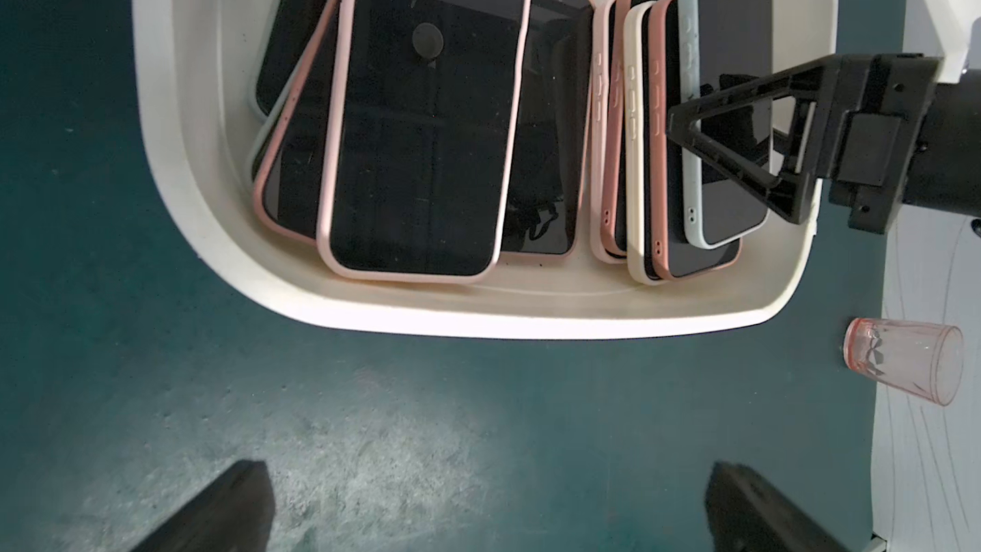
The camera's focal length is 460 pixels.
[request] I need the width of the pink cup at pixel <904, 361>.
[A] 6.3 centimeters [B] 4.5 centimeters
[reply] [A]
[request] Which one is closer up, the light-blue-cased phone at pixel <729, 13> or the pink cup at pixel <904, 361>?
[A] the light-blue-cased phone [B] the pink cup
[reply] [A]
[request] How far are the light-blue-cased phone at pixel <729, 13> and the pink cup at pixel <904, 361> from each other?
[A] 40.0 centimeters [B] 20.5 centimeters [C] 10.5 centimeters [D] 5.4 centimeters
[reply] [A]
